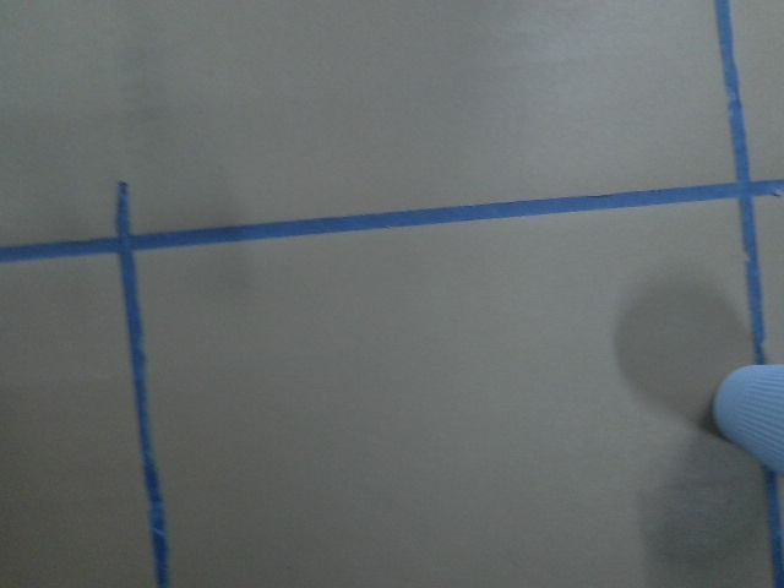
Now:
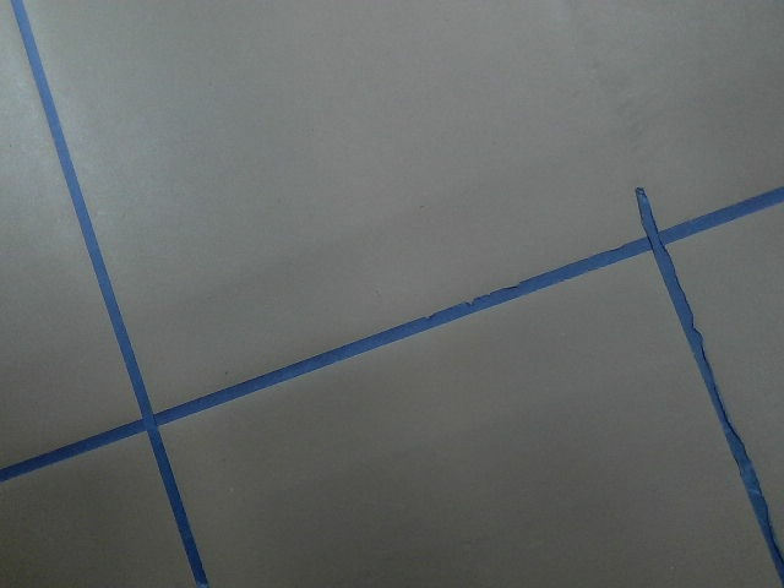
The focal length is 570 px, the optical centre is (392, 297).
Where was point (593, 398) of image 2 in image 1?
[15, 398]
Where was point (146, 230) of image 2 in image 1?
out of view
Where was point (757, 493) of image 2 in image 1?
[158, 530]
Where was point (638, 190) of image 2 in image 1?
[121, 184]
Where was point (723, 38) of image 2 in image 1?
[250, 46]
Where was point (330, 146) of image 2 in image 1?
out of view
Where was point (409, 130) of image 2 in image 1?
out of view
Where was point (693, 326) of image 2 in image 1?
[138, 344]
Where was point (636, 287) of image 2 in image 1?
[91, 288]
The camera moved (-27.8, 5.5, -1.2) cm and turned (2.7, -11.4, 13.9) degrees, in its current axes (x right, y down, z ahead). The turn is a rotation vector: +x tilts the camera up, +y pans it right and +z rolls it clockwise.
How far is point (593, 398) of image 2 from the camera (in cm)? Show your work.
Same point in image 1: (15, 398)
Lens distortion: small
Without the rotation = (15, 398) rotated by (-2.7, 11.4, -13.9) degrees = (190, 482)
Disparity in x = 190 - 593 = -403 px
Pixels from centre = 190 - 392 = -202 px
Depth = (focal length * move right - pixels from centre * move ahead) / disparity = (570 * (-27.8) - (-202) * (-1.2)) / (-403) = (-15846 - 242.4) / (-403) = -16088.4 / (-403) = 39.9 cm
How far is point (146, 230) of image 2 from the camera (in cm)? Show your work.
Same point in image 1: out of view, so can't triangulate
Depth by eye ≈ 45.6 cm
